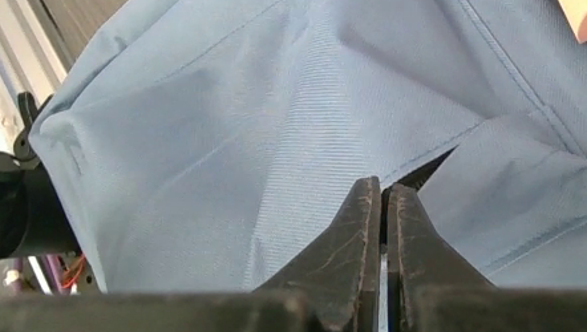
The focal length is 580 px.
camera-nearest of the spot at pixel [234, 112] and the spot at pixel [341, 288]	The spot at pixel [341, 288].
camera-nearest of the spot at pixel [36, 29] and the blue fabric located at [267, 49]	The blue fabric located at [267, 49].
camera-nearest of the spot at pixel [400, 47] and the spot at pixel [75, 29]	The spot at pixel [400, 47].
